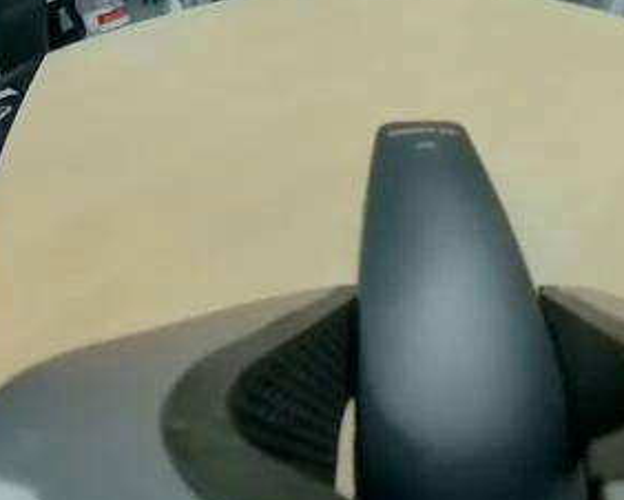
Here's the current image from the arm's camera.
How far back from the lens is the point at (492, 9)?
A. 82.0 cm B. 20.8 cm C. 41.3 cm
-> C.
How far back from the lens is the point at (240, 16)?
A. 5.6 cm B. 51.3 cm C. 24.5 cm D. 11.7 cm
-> B.
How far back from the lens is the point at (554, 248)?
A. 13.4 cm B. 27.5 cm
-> A.
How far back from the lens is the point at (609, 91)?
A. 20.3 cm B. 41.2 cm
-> A.
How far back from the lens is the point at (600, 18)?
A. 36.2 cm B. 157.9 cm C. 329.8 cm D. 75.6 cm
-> A.
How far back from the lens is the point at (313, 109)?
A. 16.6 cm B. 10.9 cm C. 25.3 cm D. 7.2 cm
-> C.
